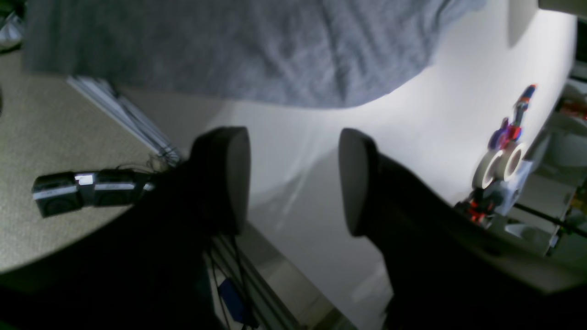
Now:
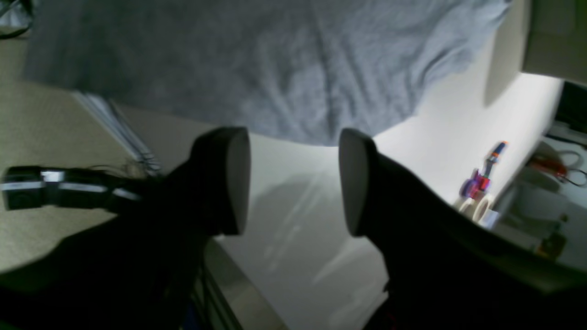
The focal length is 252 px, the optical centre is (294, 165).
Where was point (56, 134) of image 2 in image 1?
[80, 139]
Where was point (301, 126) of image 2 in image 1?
[310, 89]
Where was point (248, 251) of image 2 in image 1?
[273, 223]
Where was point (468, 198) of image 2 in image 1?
[499, 150]
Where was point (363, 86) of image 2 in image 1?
[371, 38]
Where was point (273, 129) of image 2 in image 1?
[280, 96]
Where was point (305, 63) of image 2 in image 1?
[306, 20]
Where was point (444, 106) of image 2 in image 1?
[463, 51]
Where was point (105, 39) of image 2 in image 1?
[95, 19]
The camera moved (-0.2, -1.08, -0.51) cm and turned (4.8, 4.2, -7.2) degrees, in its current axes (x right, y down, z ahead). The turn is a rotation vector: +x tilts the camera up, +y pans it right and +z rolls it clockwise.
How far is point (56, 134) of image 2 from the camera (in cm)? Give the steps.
In image 1: (80, 139)
Lens distortion: small
Without the rotation = (80, 139) rotated by (-4.8, -4.2, 7.2) degrees = (53, 130)
Parallax in y = 130 - 134 = -4 px, too small to triangulate
Depth by eye ~ 71.7 cm
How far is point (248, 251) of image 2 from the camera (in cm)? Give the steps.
In image 1: (273, 223)
Lens distortion: small
Without the rotation = (273, 223) rotated by (-4.8, -4.2, 7.2) degrees = (245, 242)
Parallax in y = 242 - 251 = -9 px, too small to triangulate
Depth by eye ~ 26.9 cm
